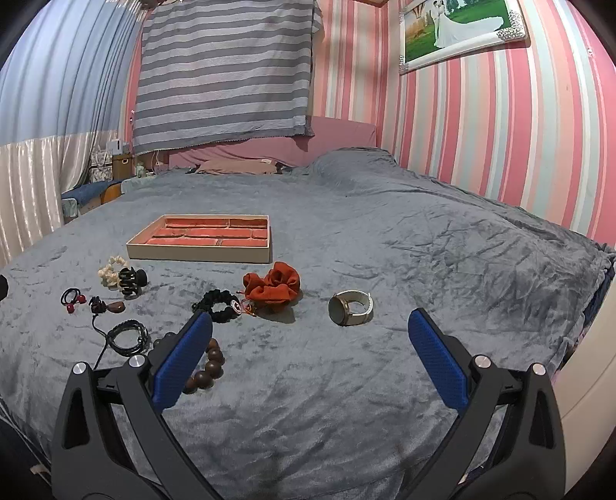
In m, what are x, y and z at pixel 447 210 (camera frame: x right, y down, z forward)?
(0.408, -0.101, 0.604)

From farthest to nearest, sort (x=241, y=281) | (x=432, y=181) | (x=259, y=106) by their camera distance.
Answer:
(x=259, y=106) → (x=432, y=181) → (x=241, y=281)

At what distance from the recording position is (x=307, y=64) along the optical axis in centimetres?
168.2

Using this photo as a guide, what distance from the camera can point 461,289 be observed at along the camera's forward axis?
0.390 m

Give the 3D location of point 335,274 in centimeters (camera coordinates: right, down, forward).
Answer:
(5.4, 5.7, 45.6)

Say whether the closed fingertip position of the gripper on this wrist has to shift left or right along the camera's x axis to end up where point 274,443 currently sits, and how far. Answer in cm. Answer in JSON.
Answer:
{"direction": "left", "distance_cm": 3.1}

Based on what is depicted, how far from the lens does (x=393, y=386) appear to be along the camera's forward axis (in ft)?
0.728

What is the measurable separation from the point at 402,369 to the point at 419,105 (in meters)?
1.847

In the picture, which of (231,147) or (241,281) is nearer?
(241,281)

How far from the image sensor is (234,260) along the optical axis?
467mm

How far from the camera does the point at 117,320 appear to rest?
0.259 meters

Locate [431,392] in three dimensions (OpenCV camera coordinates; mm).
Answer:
(140, 168, 205)

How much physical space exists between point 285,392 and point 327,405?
0.047 meters

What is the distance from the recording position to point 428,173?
4.729ft

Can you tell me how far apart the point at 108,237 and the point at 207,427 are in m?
0.634

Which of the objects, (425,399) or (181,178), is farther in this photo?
(181,178)

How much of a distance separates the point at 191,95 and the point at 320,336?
229.2 cm

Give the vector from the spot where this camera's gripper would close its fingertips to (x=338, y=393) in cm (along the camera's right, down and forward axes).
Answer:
(3.2, 12.3, 9.0)

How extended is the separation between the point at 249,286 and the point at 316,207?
2.119ft

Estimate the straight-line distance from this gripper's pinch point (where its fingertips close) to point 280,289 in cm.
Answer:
21.4

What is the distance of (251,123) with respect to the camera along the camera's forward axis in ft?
6.214

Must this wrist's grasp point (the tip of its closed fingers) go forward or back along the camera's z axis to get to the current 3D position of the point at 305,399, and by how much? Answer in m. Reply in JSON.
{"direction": "forward", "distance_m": 0.082}

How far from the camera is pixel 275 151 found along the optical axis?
6.665 feet

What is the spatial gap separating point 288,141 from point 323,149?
1.086 ft

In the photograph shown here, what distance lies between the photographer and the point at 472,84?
88.1 cm

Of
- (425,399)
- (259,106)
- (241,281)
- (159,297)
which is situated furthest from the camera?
(259,106)

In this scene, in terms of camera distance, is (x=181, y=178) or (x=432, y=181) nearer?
(x=432, y=181)
